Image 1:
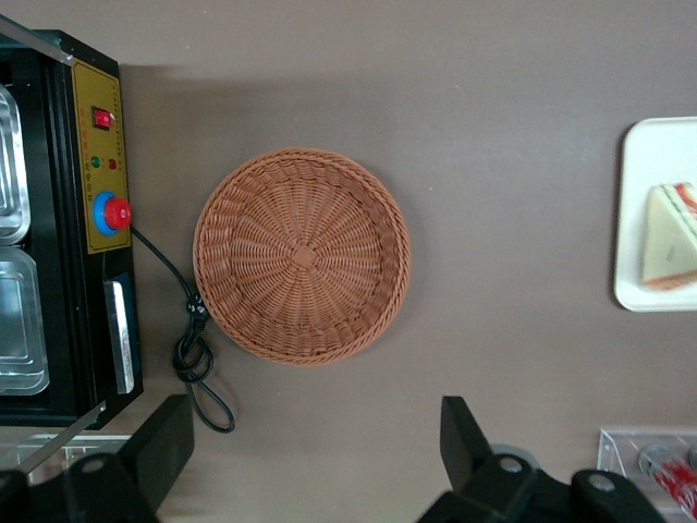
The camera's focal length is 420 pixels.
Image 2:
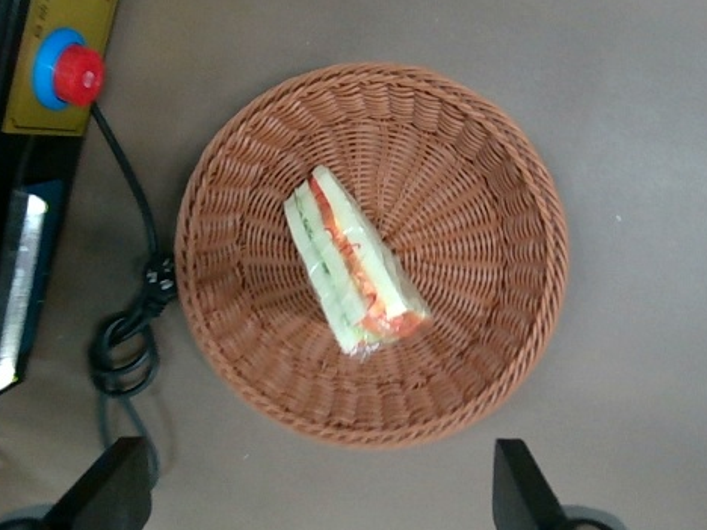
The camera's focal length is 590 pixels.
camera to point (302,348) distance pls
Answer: 49.9 cm
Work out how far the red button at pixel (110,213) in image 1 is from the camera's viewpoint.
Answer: 53.2 cm
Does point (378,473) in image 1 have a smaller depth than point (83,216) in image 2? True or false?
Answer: false
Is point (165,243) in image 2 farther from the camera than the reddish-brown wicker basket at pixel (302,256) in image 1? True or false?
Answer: false
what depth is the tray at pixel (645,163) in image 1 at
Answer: 57.8 cm
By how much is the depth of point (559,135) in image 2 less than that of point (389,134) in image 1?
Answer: 12.9 cm
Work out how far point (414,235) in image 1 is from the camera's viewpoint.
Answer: 60.7 cm
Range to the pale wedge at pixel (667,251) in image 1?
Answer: 56.9 cm
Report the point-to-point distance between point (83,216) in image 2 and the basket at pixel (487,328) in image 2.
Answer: 35.5 cm
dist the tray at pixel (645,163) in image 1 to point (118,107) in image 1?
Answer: 72.7 cm
